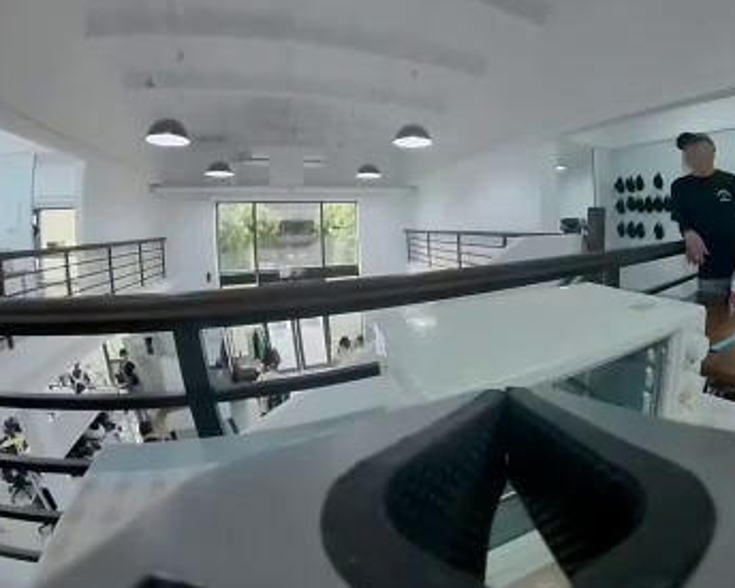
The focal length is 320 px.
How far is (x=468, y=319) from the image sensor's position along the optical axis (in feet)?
1.519

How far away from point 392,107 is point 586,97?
353.2 centimetres

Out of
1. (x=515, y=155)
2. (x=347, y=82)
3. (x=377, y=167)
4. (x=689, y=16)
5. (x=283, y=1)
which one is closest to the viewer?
(x=689, y=16)

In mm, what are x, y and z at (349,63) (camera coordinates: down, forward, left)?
(-3165, 4009, 481)

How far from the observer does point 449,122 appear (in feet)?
16.789

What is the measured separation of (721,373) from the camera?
1.682 feet

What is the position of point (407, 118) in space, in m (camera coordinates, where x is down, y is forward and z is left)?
(-3.236, 5.521, -0.562)

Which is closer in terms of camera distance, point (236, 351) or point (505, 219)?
point (505, 219)

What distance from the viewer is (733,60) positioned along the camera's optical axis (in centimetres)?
84.5

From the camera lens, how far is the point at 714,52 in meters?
0.957

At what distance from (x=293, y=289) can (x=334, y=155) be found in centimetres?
638.1

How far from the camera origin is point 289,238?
284.70 inches

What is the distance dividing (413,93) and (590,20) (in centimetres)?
321.8

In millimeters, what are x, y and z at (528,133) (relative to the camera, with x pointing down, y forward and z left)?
(-1931, 3219, -1844)

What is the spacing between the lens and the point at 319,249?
7.301 m

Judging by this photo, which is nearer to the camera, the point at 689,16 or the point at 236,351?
the point at 689,16

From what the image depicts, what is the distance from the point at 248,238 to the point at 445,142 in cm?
460.9

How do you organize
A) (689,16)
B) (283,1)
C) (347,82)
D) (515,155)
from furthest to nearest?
1. (347,82)
2. (515,155)
3. (283,1)
4. (689,16)

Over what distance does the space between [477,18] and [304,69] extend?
2661 mm

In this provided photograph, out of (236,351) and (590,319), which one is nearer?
(590,319)

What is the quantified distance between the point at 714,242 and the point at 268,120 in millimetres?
6859

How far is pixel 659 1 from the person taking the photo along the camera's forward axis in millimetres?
1197

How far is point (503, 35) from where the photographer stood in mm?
2959
